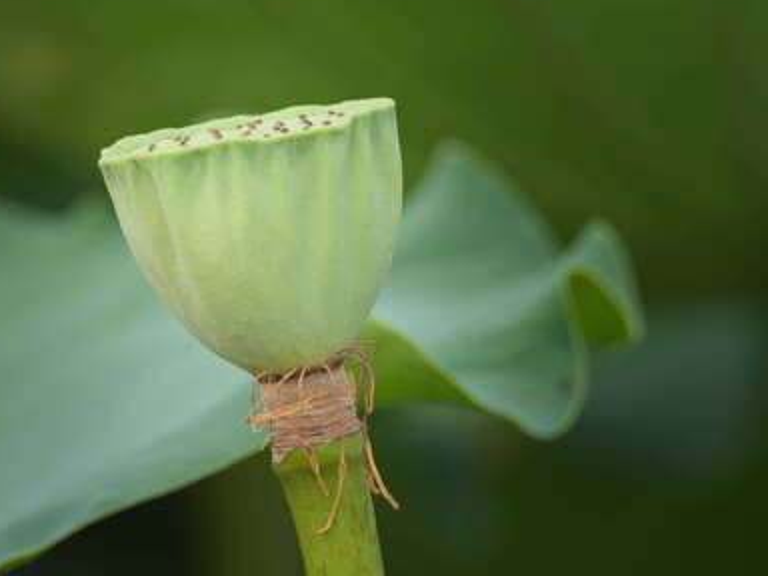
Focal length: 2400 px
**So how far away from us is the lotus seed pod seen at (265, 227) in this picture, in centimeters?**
Approximately 66.7 centimeters.

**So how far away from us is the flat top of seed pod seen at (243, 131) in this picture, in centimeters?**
Approximately 68.5 centimeters.

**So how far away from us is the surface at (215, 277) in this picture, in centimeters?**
Approximately 67.6 centimeters.

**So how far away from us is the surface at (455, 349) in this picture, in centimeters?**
Approximately 97.9 centimeters.

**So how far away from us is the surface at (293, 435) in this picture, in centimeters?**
Approximately 70.3 centimeters.

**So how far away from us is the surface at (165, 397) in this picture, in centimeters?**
Approximately 99.3 centimeters.

